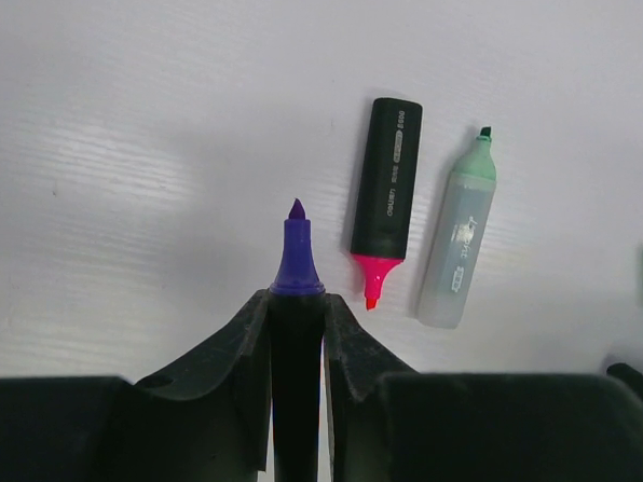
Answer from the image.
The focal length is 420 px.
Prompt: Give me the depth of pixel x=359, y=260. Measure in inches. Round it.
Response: 8 inches

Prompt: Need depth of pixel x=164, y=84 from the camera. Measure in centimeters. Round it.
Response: 18 centimeters

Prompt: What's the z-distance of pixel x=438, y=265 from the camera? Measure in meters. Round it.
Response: 0.21 meters

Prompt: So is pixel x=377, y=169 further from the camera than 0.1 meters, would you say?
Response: Yes

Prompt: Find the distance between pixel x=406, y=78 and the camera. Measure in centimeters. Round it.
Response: 20 centimeters

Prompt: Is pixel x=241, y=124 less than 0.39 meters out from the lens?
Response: Yes

